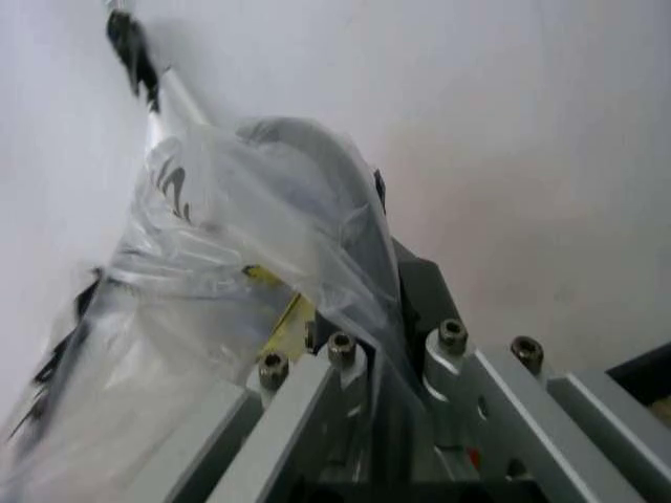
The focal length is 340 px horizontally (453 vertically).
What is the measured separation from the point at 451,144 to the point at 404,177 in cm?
5.8

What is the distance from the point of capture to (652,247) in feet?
1.24

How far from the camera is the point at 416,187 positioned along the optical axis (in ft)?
1.31

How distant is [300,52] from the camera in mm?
376

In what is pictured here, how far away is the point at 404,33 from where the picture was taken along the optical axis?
35.6cm

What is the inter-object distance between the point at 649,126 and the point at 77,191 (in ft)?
2.25

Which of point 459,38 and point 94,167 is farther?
point 94,167

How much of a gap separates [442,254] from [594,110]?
0.19 m

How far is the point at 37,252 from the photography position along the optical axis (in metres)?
0.50

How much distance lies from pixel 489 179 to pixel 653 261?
0.646 ft

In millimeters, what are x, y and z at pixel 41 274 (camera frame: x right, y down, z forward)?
(-443, 21, 513)

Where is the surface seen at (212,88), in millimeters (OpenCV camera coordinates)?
(-143, -148, 401)

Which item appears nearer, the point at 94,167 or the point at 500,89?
the point at 500,89

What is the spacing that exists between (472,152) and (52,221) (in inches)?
22.38

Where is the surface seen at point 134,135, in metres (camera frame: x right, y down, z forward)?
(-0.252, -0.114, 0.430)

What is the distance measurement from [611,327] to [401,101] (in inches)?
12.85

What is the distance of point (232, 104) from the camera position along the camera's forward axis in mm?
403

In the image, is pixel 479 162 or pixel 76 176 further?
pixel 76 176

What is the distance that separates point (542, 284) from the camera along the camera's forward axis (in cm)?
40.7

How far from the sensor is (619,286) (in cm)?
39.5

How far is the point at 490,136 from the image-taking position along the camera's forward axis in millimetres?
372
